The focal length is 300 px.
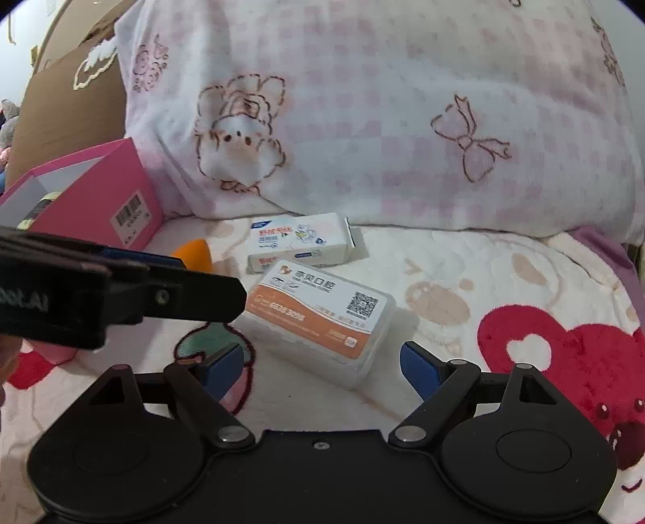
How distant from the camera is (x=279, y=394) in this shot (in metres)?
0.165

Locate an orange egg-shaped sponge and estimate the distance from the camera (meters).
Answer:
(196, 253), 0.210 meters

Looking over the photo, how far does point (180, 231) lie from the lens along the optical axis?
0.924ft

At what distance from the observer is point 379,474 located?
0.052 meters

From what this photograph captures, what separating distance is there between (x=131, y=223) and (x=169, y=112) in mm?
126

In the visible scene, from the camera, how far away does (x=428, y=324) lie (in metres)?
0.189

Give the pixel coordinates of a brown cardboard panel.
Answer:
(69, 109)

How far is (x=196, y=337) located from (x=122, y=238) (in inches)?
5.31

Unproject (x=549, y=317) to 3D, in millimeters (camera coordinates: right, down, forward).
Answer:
(171, 27, 178)

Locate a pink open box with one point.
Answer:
[95, 206]

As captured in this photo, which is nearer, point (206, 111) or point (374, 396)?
point (374, 396)

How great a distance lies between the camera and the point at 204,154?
252 millimetres

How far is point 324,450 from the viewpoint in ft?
0.199

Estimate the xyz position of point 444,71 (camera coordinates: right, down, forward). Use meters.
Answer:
(0.109, -0.185, 0.202)

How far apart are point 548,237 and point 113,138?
23.49 inches

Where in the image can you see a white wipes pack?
(300,242)

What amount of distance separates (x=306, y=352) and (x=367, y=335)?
1.37 inches

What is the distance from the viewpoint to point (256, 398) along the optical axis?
0.535 feet

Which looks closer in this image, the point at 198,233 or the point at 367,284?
the point at 367,284

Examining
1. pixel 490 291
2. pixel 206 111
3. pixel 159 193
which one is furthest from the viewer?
pixel 159 193

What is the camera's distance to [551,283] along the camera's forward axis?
19.8 cm
